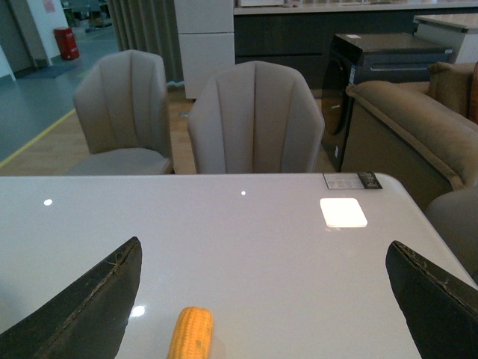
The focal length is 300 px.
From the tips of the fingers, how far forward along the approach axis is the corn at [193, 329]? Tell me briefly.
The along-axis distance from the fingertips to the corn at [193, 329] works out to 15.4 centimetres.
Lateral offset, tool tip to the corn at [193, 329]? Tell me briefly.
The lateral offset of the corn at [193, 329] from the gripper fingertips is 6.7 centimetres left.
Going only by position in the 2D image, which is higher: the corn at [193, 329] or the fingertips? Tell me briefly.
In the 2D image, the fingertips appear higher than the corn at [193, 329].
